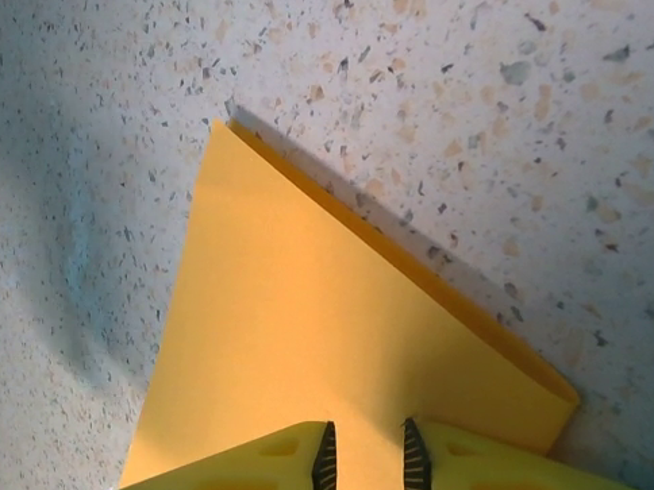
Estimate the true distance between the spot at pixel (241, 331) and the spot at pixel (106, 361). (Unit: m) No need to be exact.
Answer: 0.10 m.
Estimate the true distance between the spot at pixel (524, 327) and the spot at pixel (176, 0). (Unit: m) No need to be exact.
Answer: 0.12 m.
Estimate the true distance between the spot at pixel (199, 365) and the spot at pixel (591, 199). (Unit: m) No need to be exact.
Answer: 0.11 m.
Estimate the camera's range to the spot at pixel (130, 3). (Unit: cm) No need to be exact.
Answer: 16 cm.
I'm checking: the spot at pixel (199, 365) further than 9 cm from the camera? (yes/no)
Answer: Yes.
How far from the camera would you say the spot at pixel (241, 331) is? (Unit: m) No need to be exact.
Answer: 0.13 m.
